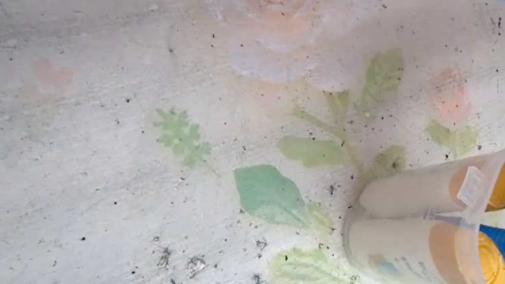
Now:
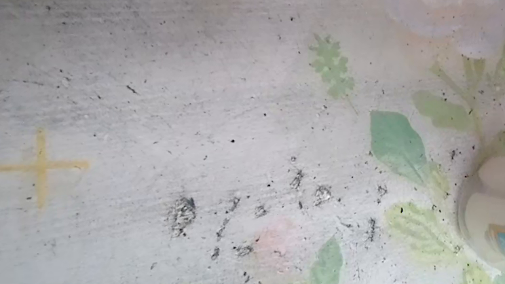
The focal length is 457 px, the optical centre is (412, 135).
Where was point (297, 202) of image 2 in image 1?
[169, 280]
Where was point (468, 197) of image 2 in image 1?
[350, 228]
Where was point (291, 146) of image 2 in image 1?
[151, 227]
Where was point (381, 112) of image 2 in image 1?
[246, 168]
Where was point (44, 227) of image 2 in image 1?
out of view
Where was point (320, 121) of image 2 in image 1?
[179, 195]
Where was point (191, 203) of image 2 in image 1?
out of view
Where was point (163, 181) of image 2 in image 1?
out of view
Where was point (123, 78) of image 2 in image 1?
out of view
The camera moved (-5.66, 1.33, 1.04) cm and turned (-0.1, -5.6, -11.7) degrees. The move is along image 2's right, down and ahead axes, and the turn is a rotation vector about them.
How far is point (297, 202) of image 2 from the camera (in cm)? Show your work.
In image 1: (169, 280)
Lens distortion: small, but non-square pixels can throw off triangulation
Depth by eye ≈ 24.8 cm
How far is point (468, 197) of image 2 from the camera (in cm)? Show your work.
In image 1: (350, 228)
Lens distortion: small, but non-square pixels can throw off triangulation
Depth by eye ≈ 29.4 cm
